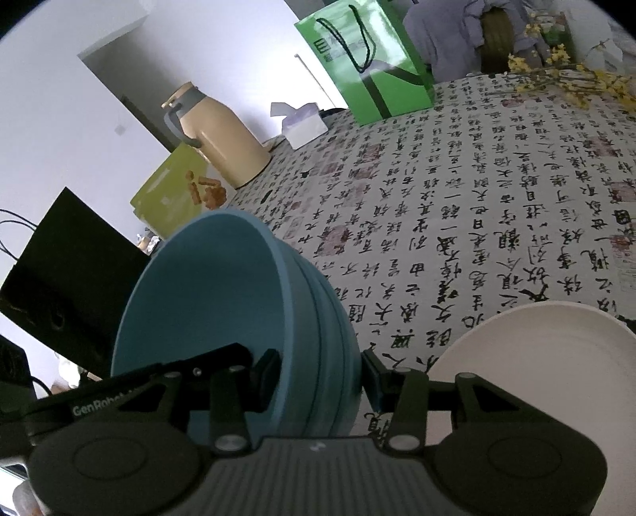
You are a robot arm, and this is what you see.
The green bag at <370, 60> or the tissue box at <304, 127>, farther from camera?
The tissue box is deeper.
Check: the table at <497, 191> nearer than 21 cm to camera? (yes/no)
No.
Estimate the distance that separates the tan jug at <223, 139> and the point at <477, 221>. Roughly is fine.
Around 62 cm, point to point.
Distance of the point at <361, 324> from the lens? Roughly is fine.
Around 30 cm.
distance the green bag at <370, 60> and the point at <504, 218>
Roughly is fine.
roughly 41 cm
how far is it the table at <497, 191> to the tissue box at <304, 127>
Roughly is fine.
About 51 cm apart.
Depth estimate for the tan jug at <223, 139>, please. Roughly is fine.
The camera is 64 cm from the tan jug at <223, 139>.
